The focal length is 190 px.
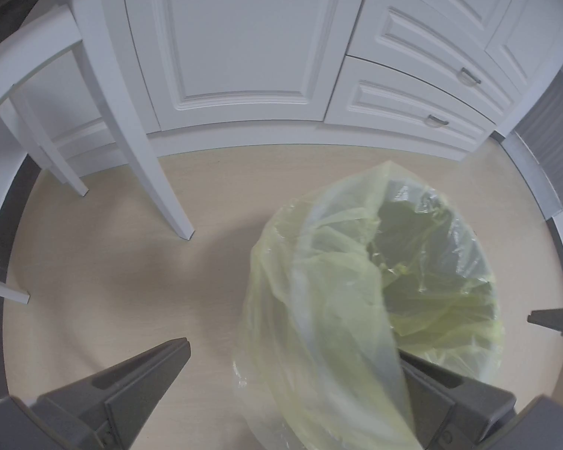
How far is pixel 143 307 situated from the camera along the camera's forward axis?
0.937 feet

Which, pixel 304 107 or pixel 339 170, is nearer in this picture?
pixel 304 107

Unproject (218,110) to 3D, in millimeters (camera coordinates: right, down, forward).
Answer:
(-139, -261, 395)

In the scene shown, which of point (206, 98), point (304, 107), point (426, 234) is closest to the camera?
point (426, 234)

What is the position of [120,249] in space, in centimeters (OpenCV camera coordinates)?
(-34.2, 4.4, 33.1)

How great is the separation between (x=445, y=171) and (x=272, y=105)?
28.71 inches

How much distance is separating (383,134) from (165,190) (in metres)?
0.625

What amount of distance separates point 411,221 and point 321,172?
1.137ft

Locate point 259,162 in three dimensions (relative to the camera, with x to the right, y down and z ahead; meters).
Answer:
(-0.056, -0.164, 0.495)

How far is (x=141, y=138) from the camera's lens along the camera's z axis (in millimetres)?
173

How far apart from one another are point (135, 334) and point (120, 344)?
4.1 cm

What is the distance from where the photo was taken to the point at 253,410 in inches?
8.95

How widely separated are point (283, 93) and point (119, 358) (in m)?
0.634

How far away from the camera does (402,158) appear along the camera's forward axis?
2.020 ft

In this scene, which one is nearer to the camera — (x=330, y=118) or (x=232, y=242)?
(x=232, y=242)

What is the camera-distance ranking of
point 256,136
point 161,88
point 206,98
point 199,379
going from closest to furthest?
point 199,379 → point 161,88 → point 206,98 → point 256,136

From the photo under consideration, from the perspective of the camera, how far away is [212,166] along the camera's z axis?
0.468 metres

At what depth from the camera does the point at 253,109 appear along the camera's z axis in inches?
16.39

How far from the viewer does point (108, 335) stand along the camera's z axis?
0.244 metres

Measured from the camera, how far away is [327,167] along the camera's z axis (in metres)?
0.521

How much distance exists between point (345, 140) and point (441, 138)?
406mm

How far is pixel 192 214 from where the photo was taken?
15.50 inches

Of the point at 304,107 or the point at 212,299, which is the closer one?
the point at 212,299
